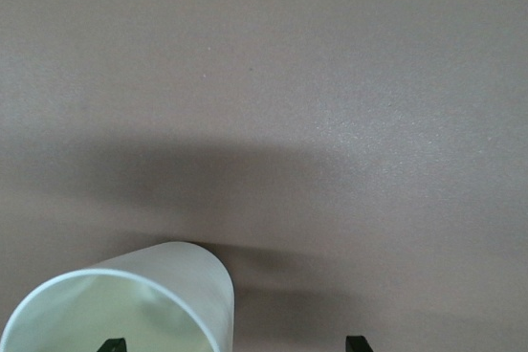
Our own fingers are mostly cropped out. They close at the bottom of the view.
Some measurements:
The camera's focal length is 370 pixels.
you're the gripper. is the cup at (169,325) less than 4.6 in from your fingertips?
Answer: yes
